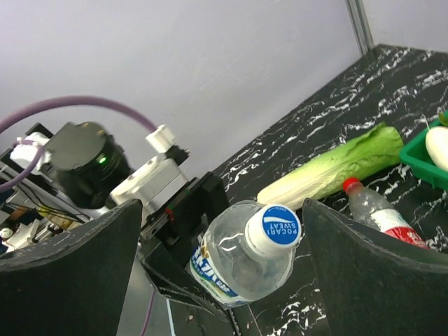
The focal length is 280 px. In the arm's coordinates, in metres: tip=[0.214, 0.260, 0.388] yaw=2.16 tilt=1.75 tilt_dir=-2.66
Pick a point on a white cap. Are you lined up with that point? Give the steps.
White cap: pixel (273, 232)
Where the gripper would land if lowered vertically: (258, 246)
Error right in the picture ≈ 0.013 m
Error up in the picture ≈ 0.000 m
Picture right, in the arm's axes = (cos(yaw), sin(yaw)) = (cos(2.16), sin(2.16)) = (-0.556, 0.831)
Picture up, in the arm's axes = (-sin(yaw), cos(yaw)) = (-0.831, -0.556)
Move = error right · picture right + error up · picture up = 0.013 · (-0.556, 0.831) + 0.000 · (-0.831, -0.556) = (-0.007, 0.011) m
Target = tip + move = (0.214, 0.260) + (-0.007, 0.011) = (0.207, 0.271) m
Distance to move = √((-0.007)² + 0.011²) = 0.013 m
Lined up (within 0.02 m)? 0.013 < 0.02, so yes
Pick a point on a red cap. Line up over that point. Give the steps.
Red cap: pixel (351, 181)
Where the gripper would land if lowered vertically: (258, 246)
Error right in the picture ≈ 0.086 m
Error up in the picture ≈ 0.278 m
Picture right, in the arm's axes = (cos(yaw), sin(yaw)) = (cos(2.16), sin(2.16)) = (-0.556, 0.831)
Picture up, in the arm's axes = (-sin(yaw), cos(yaw)) = (-0.831, -0.556)
Move = error right · picture right + error up · picture up = 0.086 · (-0.556, 0.831) + 0.278 · (-0.831, -0.556) = (-0.279, -0.083) m
Target = tip + move = (0.214, 0.260) + (-0.279, -0.083) = (-0.065, 0.177) m
Distance to move = √((-0.279)² + (-0.083)²) = 0.291 m
Lined up to begin with (within 0.02 m)? 0.291 ≥ 0.02, so no
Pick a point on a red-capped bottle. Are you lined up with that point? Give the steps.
Red-capped bottle: pixel (371, 209)
Where the gripper would land if lowered vertically: (258, 246)
Error right in the picture ≈ 0.092 m
Error up in the picture ≈ 0.196 m
Picture right, in the arm's axes = (cos(yaw), sin(yaw)) = (cos(2.16), sin(2.16)) = (-0.556, 0.831)
Picture up, in the arm's axes = (-sin(yaw), cos(yaw)) = (-0.831, -0.556)
Move = error right · picture right + error up · picture up = 0.092 · (-0.556, 0.831) + 0.196 · (-0.831, -0.556) = (-0.214, -0.033) m
Target = tip + move = (0.214, 0.260) + (-0.214, -0.033) = (0.000, 0.227) m
Distance to move = √((-0.214)² + (-0.033)²) = 0.217 m
Lined up (within 0.02 m)? 0.217 ≥ 0.02, so no
